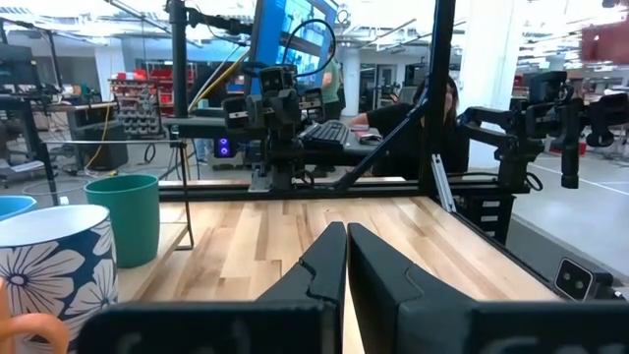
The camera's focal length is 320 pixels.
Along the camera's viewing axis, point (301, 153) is 0.75 m out.
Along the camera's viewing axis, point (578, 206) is 2.84 m out.
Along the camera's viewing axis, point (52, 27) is 4.04 m out.
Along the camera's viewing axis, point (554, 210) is 2.75 m out.
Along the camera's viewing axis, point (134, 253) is 0.38 m out.
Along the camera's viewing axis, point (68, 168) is 3.50 m out.
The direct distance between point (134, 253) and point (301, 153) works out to 0.44 m.
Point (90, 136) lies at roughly 3.74 m from the camera.
